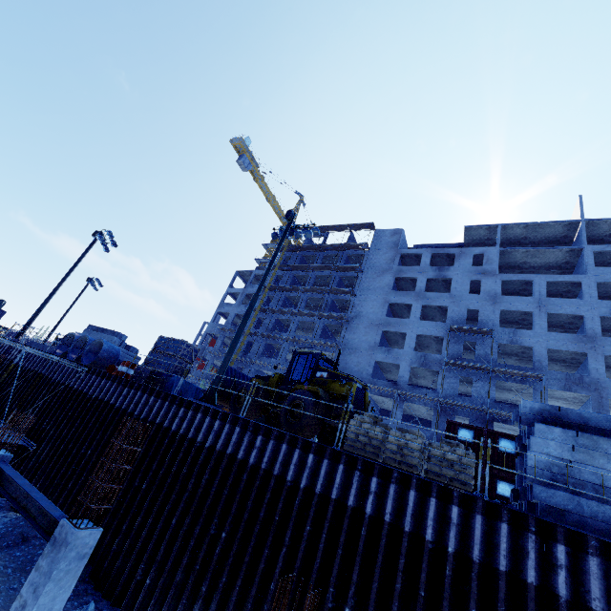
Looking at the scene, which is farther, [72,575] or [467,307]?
[467,307]

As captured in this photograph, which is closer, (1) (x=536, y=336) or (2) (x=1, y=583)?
(2) (x=1, y=583)

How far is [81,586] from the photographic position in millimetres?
9789

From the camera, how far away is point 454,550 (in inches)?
277

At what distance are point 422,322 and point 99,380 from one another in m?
31.6

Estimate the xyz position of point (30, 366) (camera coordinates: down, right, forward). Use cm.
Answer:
(380, -1726, 1914)

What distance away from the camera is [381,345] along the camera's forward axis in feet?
128

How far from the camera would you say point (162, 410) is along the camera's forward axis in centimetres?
1278

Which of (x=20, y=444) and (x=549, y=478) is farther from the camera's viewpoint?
(x=20, y=444)

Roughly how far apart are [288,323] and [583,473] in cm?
4059

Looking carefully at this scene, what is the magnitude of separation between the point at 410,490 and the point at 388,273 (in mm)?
35725

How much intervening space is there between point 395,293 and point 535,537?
33963 millimetres

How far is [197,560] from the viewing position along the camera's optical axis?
9.18 meters

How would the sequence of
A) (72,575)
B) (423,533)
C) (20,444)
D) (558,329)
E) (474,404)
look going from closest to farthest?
1. (72,575)
2. (423,533)
3. (20,444)
4. (474,404)
5. (558,329)

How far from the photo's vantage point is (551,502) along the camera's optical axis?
7.25 m

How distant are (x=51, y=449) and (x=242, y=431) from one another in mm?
10647

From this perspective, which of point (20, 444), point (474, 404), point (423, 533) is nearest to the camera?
point (423, 533)

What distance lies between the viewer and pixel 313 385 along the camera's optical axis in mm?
14242

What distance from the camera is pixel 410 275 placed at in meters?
39.9

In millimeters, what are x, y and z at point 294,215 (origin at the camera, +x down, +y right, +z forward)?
(-5246, -638, 17766)

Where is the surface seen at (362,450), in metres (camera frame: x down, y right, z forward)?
(4.71, 1.85, 9.95)

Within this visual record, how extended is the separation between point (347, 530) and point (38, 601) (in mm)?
6531

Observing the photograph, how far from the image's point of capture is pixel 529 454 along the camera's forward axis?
26.0ft
